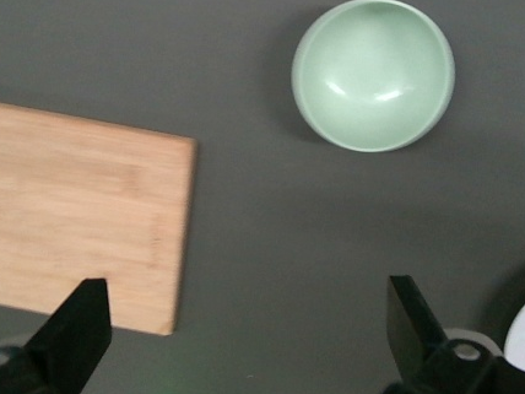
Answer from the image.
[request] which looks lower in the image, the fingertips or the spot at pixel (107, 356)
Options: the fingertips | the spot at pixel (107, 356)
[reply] the spot at pixel (107, 356)
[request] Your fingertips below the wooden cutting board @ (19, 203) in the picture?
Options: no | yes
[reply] yes
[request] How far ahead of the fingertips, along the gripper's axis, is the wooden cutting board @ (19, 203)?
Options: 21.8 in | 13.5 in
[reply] 13.5 in
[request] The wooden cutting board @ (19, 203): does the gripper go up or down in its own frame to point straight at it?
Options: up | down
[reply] down
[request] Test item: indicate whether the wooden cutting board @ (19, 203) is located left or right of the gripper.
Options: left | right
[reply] left
